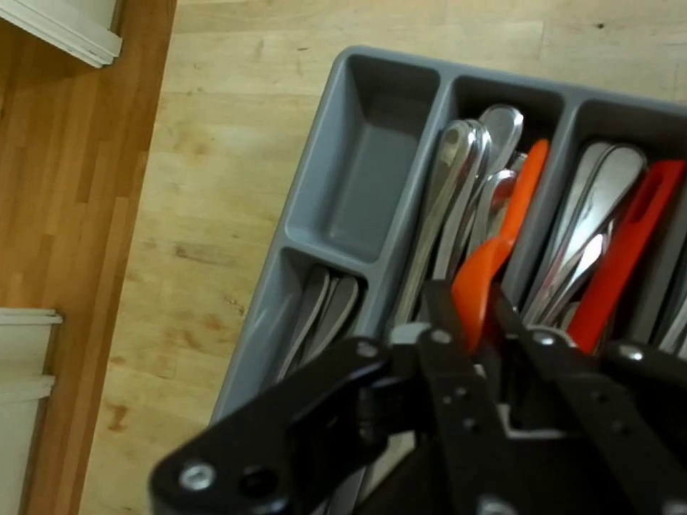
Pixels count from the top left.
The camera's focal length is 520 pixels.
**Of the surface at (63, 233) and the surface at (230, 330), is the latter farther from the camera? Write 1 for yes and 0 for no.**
0

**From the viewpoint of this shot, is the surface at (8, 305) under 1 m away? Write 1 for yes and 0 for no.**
0

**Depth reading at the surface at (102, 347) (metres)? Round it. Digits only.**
1.5

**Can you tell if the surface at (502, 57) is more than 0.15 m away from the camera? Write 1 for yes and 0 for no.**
1

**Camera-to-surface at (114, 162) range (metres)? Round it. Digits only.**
1.6

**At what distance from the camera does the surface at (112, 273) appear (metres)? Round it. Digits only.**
1.5

